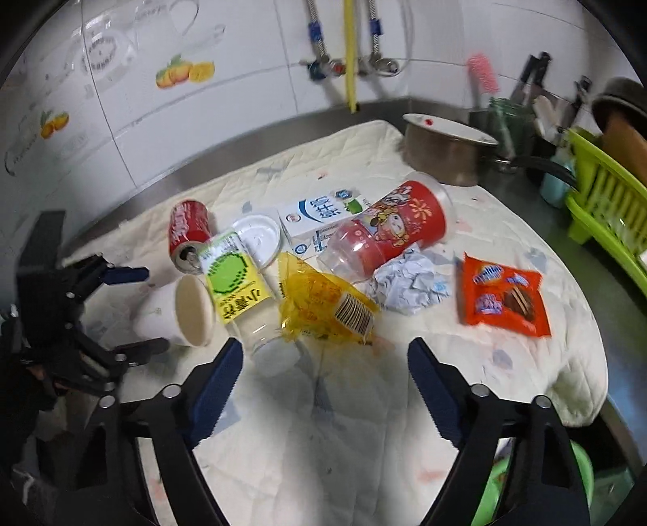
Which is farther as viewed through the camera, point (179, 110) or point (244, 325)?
point (179, 110)

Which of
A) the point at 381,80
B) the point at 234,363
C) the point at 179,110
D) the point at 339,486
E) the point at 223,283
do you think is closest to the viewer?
the point at 234,363

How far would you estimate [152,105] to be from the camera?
25.6cm

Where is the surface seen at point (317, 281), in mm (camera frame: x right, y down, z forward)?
(-4, 5, 187)

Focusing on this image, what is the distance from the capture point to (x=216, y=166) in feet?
1.223

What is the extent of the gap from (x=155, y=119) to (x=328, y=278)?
38.5 cm

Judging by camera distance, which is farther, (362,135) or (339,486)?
(362,135)

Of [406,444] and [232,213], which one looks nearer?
[406,444]

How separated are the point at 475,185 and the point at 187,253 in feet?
1.582

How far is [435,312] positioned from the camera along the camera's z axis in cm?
22.9

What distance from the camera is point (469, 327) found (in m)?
0.210

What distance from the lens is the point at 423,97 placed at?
1.537 feet

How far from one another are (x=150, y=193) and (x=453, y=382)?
45.5 cm

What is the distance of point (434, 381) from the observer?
8.1cm

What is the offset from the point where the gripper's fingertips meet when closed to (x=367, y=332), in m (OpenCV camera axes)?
(0.035, 0.010, 0.065)

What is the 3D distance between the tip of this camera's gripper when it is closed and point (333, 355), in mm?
96

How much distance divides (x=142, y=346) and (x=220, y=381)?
0.436ft

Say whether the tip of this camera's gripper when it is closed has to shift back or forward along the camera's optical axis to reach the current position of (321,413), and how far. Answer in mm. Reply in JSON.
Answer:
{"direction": "forward", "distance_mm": 55}

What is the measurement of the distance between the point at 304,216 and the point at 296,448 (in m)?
0.244

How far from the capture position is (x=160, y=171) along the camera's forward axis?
33.6 centimetres

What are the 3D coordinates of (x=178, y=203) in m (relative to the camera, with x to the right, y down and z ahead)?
(-0.243, -0.120, 0.357)

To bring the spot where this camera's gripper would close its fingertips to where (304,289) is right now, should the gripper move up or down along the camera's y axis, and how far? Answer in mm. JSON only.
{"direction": "up", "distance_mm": 26}

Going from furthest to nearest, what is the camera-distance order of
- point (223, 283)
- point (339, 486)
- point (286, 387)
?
point (223, 283) > point (286, 387) > point (339, 486)

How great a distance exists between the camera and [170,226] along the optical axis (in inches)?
12.02

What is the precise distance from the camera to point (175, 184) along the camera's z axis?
34.7 centimetres

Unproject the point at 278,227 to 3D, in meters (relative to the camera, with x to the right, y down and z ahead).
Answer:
(-0.057, -0.061, 0.314)

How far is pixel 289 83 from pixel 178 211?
0.306 m
